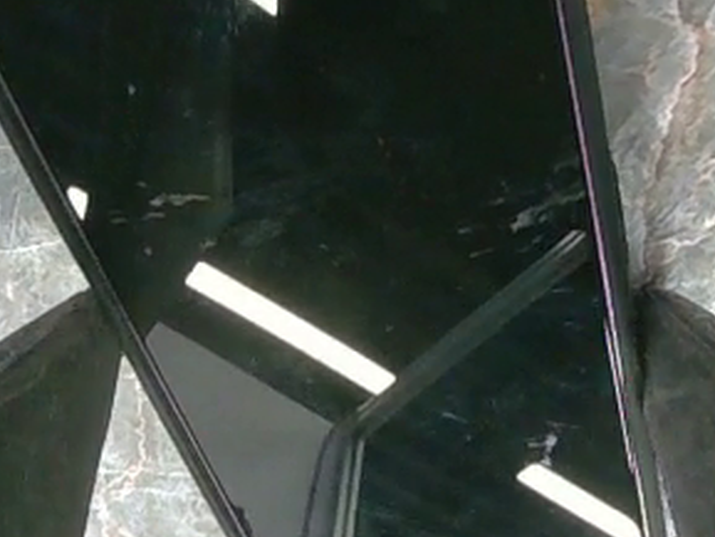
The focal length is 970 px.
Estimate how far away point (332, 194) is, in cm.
12.9
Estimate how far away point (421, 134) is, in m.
0.124
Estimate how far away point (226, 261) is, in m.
0.137
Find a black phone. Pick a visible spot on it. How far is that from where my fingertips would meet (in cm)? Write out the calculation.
Where the fingertips would meet: at (379, 310), depth ≈ 14.9 cm
Black phone: at (288, 75), depth ≈ 12.0 cm
Forward = object depth - fingertip depth = 12.0 - 14.9 = -2.9 cm
Right of the fingertips ≈ -1.1 cm
Down from the fingertips ≈ -3.3 cm
Straight-line distance = sqrt(forward^2 + right^2 + down^2) = sqrt((-2.9)^2 + (-1.1)^2 + (-3.3)^2) = 4.5 cm
